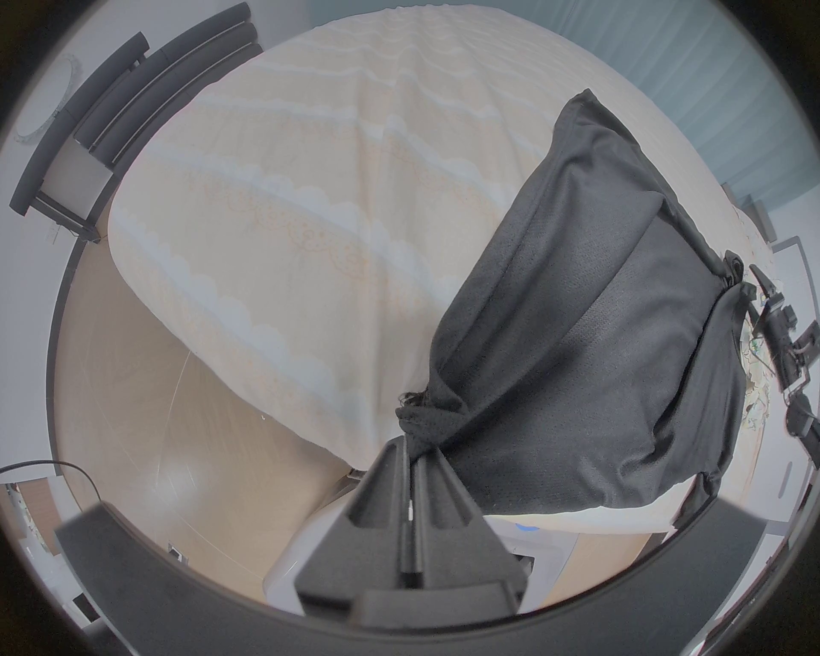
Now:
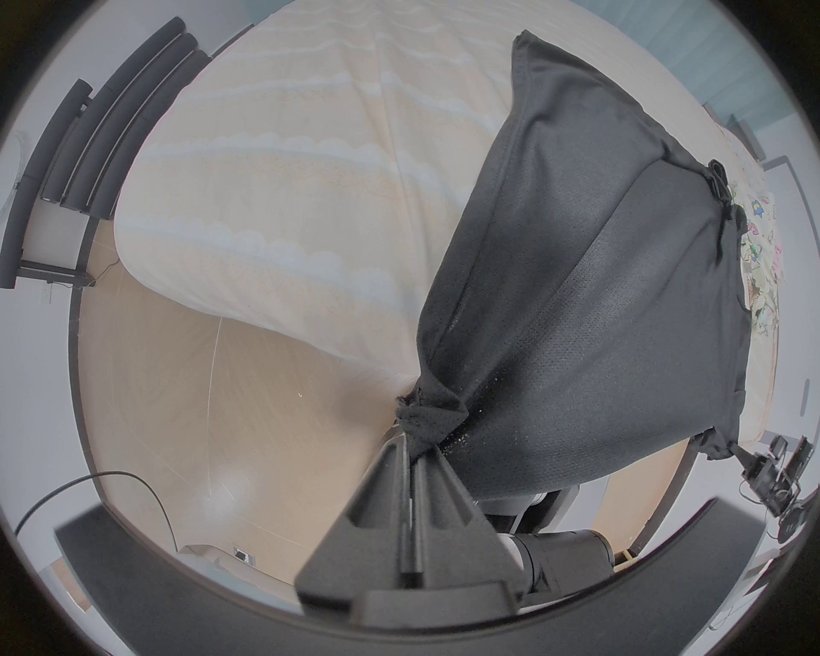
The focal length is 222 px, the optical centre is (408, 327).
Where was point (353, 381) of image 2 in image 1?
hidden
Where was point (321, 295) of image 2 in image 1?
[260, 371]
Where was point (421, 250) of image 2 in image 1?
[373, 350]
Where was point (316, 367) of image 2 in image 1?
hidden
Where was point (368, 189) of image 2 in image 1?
[331, 260]
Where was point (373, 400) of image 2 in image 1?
hidden
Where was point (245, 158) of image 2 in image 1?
[225, 188]
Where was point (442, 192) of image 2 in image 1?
[416, 280]
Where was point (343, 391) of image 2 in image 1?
hidden
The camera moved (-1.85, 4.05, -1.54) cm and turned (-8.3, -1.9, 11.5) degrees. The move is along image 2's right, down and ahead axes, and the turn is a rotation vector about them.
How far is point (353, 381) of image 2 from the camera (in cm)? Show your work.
In image 1: hidden, so can't triangulate
Depth ≈ 44.2 cm
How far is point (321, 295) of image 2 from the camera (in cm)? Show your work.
In image 1: (260, 371)
Lens distortion: too large to triangulate
Depth ≈ 12.2 cm
